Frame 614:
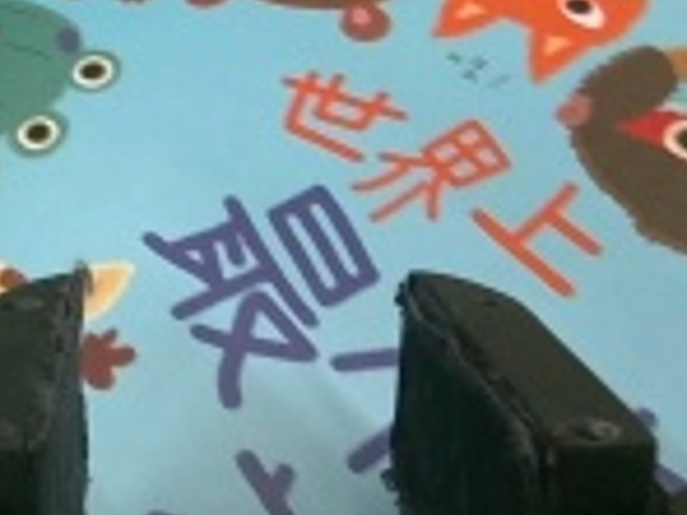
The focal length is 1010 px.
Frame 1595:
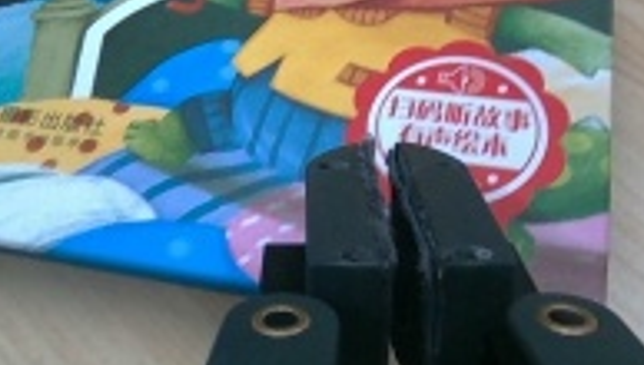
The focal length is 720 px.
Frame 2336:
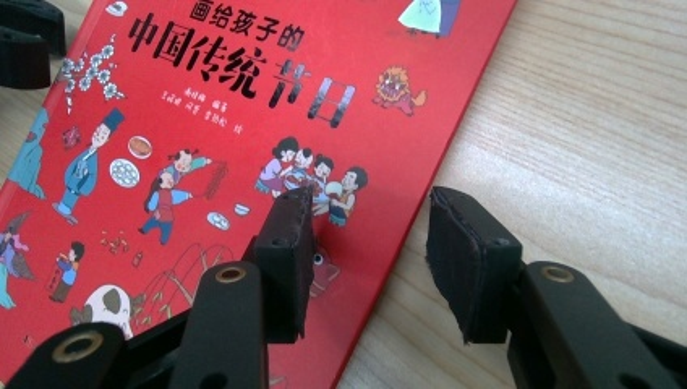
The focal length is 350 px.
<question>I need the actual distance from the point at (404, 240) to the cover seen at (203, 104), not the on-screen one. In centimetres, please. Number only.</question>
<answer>9.0</answer>
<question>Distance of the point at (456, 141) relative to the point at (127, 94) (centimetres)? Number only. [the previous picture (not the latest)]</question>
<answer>6.3</answer>
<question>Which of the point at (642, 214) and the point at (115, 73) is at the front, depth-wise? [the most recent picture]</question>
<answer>point at (642, 214)</answer>
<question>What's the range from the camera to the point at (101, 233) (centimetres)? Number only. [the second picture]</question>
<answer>12.1</answer>
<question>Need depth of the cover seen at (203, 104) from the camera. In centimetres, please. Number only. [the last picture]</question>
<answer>13.4</answer>
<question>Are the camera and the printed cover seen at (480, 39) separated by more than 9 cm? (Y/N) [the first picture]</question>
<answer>Y</answer>
